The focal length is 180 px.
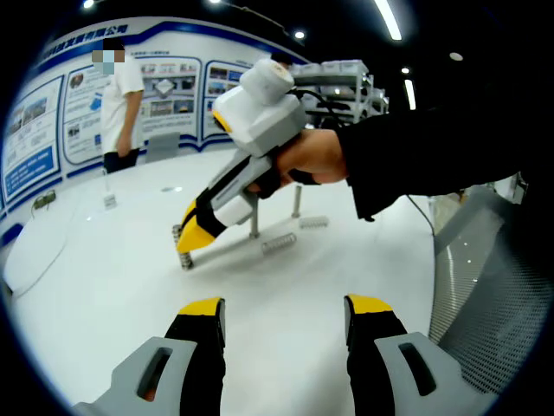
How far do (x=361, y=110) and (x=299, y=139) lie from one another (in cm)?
236.8

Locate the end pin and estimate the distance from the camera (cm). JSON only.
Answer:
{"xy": [183, 257], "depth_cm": 18.8}

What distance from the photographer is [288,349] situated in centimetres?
12.3

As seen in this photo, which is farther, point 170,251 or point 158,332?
point 170,251

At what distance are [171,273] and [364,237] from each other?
0.972ft

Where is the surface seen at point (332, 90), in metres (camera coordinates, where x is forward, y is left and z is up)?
(3.456, -1.192, 2.816)

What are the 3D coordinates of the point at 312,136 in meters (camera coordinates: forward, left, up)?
(0.160, -0.030, 0.071)

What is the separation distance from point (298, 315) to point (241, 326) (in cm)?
5.5

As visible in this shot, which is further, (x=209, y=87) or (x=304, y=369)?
(x=209, y=87)

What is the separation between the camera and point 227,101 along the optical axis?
4.83 inches

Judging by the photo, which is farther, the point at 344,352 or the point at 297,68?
the point at 297,68

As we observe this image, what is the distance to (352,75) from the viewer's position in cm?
176.8

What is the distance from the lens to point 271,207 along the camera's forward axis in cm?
37.1

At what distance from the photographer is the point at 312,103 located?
2338 mm

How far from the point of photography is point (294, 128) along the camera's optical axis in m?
0.144

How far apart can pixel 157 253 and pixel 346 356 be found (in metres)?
0.257

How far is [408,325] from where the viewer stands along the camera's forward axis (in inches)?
5.22

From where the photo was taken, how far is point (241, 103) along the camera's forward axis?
0.410 feet
